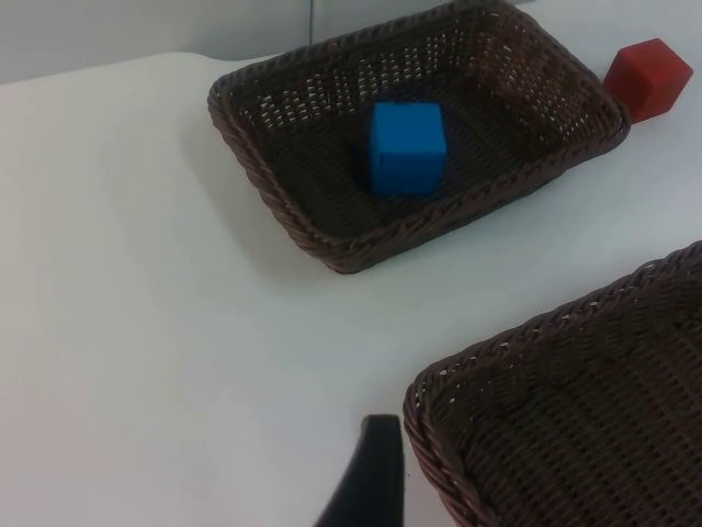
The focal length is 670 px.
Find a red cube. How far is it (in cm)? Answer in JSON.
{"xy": [647, 76], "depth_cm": 59.1}
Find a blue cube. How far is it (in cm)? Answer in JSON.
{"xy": [408, 139], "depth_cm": 49.3}
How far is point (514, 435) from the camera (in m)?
0.433
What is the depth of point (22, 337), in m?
0.458
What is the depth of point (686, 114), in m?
0.641
